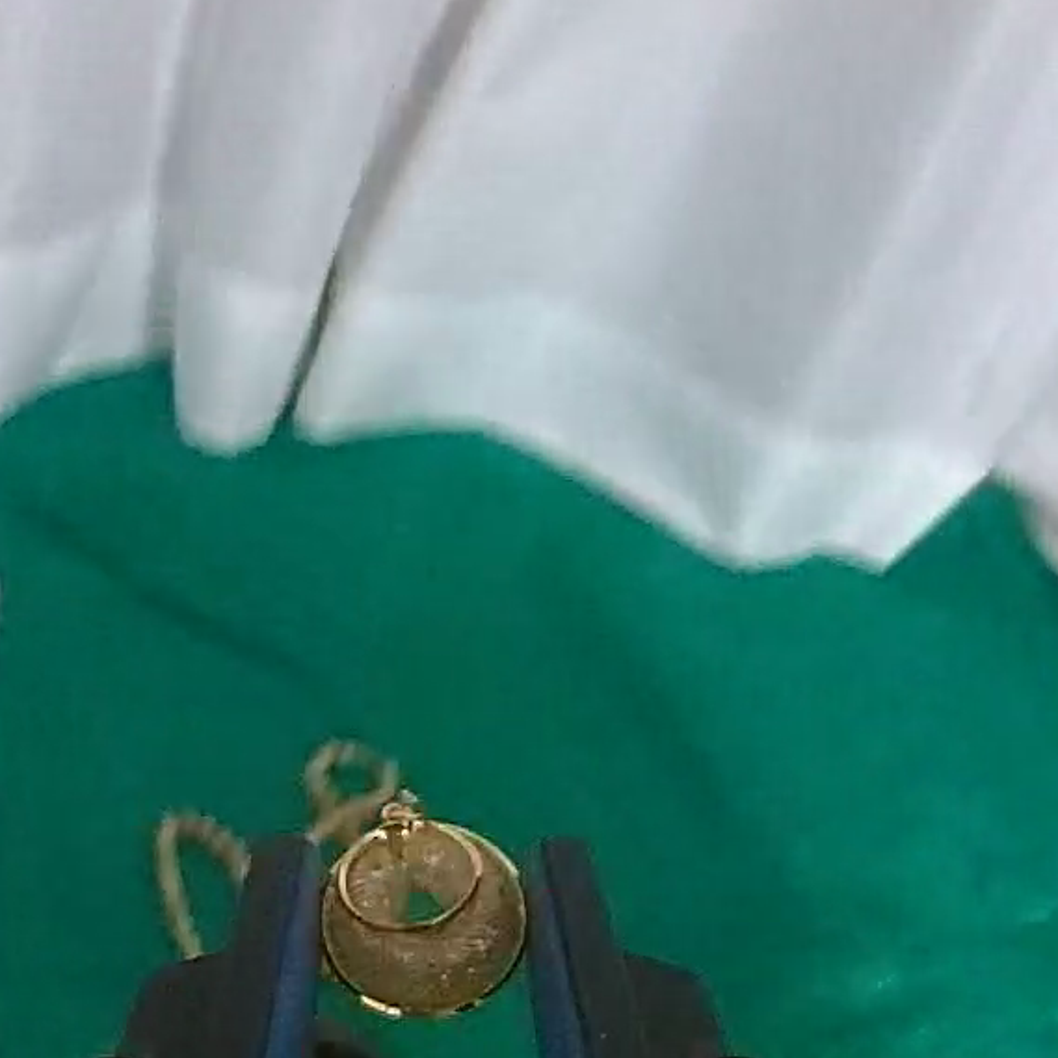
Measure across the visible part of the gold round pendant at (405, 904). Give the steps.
Actual size: about 2.2 cm
Endpoints: (340, 848), (498, 986)
Size in pixels = sqrt((498 - 340)^2 + (986 - 848)^2) = 210 px
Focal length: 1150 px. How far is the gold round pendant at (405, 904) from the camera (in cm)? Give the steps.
Distance = focal length * actual size / size in pixels = 1150 * 2.2 / 210 = 12.0 cm
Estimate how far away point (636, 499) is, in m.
0.661
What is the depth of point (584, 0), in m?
0.485
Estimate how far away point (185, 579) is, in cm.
48.8
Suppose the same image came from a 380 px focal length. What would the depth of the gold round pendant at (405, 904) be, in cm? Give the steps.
Distance = focal length * actual size / size in pixels = 380 * 2.2 / 210 = 4.0 cm
